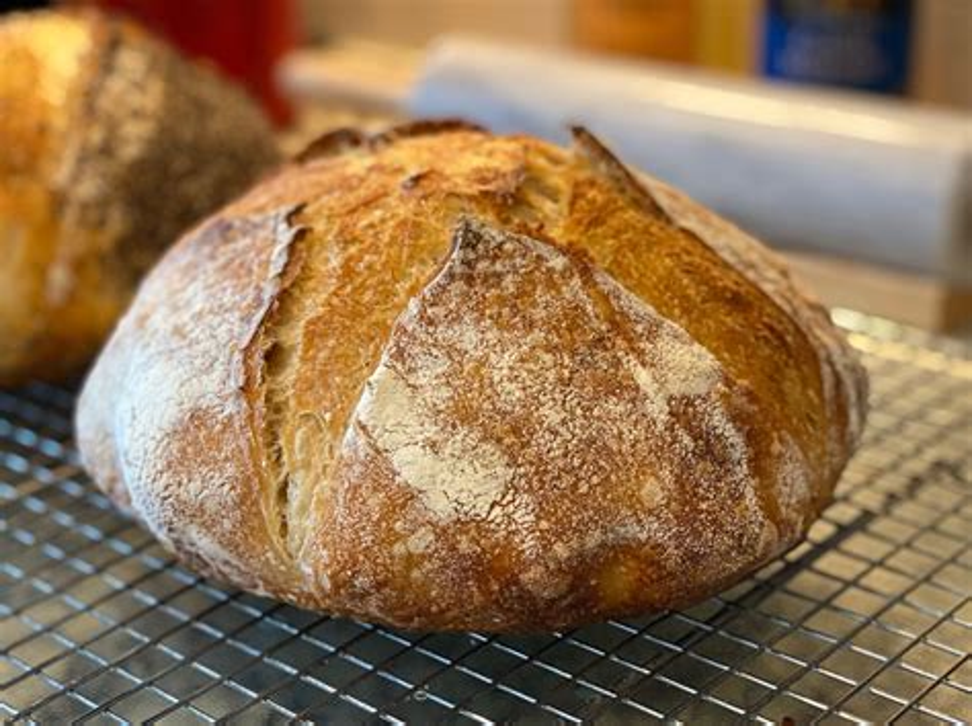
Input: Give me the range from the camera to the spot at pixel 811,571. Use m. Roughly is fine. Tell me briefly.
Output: 0.72 m or so.
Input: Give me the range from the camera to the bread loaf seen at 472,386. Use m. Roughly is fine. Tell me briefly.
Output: 0.65 m or so.
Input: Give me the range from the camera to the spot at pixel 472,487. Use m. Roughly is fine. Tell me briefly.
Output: 0.64 m or so.
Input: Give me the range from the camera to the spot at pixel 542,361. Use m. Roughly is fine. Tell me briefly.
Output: 0.65 m or so.
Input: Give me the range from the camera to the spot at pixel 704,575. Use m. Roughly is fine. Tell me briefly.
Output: 0.65 m or so.
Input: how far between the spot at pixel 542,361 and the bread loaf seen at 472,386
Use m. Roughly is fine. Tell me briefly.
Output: Best guess: 0.02 m.
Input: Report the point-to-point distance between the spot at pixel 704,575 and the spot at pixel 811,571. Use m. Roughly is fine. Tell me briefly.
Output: Straight line: 0.08 m.
